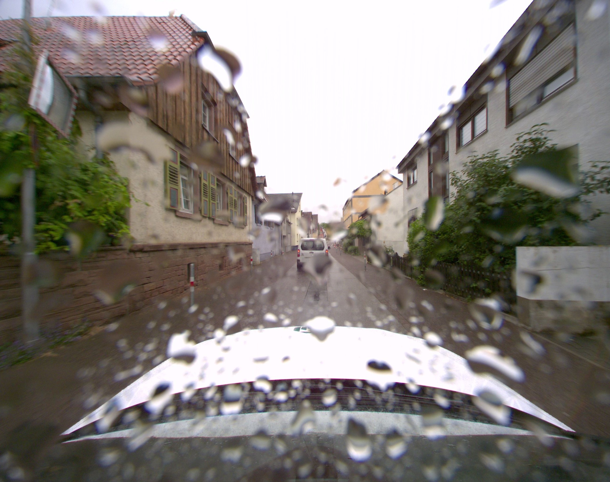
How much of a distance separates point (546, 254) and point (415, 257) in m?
3.78

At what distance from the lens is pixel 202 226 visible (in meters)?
7.21

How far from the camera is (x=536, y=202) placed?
12.7 ft

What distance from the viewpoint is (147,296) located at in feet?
15.7

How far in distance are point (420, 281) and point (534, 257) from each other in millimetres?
3745

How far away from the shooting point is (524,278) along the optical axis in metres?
3.76

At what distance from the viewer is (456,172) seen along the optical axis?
5.43 metres

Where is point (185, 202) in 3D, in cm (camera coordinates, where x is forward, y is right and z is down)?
(684, -371, -110)

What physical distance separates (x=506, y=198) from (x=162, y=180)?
23.9 feet

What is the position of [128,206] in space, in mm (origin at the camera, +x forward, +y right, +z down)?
(3600, -2848, -517)

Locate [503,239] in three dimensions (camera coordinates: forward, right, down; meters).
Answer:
(4.41, 3.75, 0.00)

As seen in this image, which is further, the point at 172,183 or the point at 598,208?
the point at 172,183

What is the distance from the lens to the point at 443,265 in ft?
20.2

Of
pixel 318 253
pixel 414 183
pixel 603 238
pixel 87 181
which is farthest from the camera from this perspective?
pixel 414 183

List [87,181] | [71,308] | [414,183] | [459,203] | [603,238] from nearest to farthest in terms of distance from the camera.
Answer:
[71,308] < [87,181] < [603,238] < [459,203] < [414,183]

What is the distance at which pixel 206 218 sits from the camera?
7.55 meters

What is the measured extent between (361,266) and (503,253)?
30.8ft

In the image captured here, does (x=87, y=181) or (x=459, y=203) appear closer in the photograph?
(x=87, y=181)

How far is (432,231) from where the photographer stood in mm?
6707

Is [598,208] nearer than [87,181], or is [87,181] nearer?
[87,181]

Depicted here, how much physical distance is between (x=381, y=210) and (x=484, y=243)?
18679 mm

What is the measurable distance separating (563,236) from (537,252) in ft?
5.56

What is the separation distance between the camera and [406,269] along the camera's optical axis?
8765 mm
